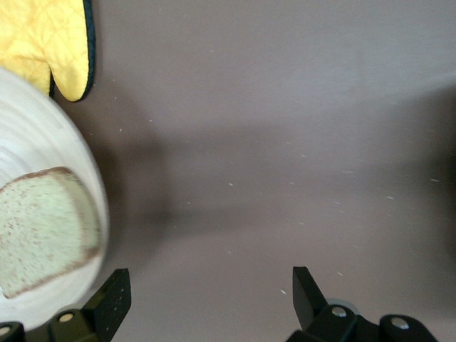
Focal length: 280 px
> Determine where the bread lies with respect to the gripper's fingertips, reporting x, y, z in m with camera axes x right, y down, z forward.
(-0.175, -0.006, 0.120)
